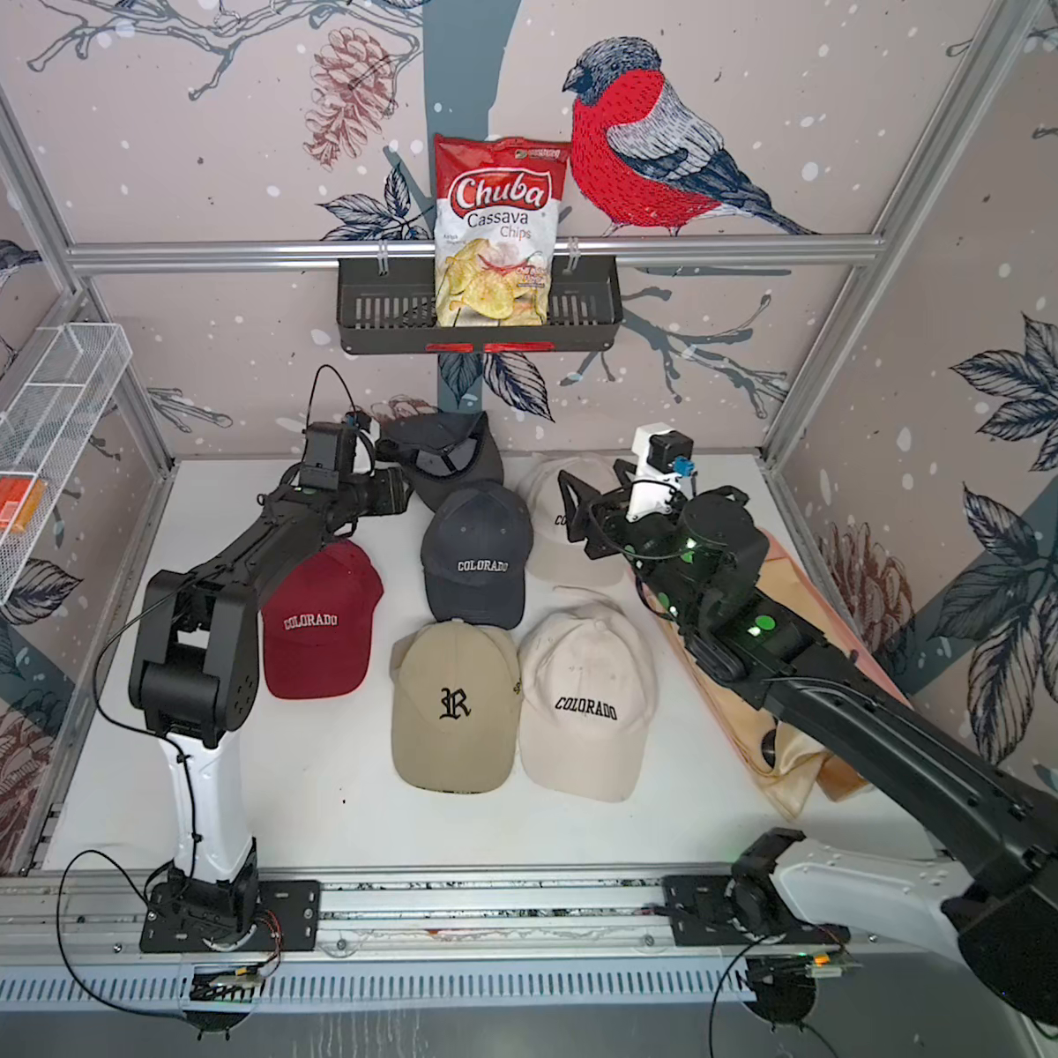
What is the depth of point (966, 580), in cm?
83.0
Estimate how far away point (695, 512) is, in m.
0.538
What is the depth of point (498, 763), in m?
0.862
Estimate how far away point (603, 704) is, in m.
0.852
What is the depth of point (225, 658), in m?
0.530
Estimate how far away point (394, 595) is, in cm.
101.9
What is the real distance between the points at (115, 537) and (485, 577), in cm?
66.7
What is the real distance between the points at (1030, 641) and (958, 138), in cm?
63.1
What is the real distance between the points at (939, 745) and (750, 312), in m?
0.822
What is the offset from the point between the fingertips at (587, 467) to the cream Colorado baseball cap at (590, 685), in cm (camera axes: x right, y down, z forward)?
3.7, 28.3, 14.3
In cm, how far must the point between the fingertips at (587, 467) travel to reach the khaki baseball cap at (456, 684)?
34.5
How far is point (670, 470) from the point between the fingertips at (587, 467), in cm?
14.4
